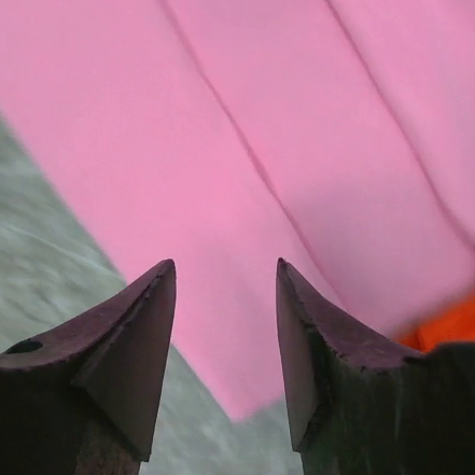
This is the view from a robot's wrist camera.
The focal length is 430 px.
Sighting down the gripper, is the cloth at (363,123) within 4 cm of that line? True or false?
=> False
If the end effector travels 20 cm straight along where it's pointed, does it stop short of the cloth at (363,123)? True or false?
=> False
